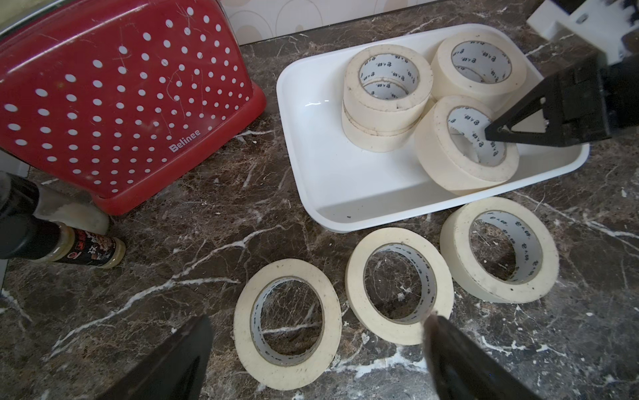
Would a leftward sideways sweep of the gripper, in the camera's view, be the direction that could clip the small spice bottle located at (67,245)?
Yes.
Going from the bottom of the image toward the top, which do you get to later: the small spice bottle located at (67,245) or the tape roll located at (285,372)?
The small spice bottle.
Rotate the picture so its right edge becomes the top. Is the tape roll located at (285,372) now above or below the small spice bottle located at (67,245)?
Above.
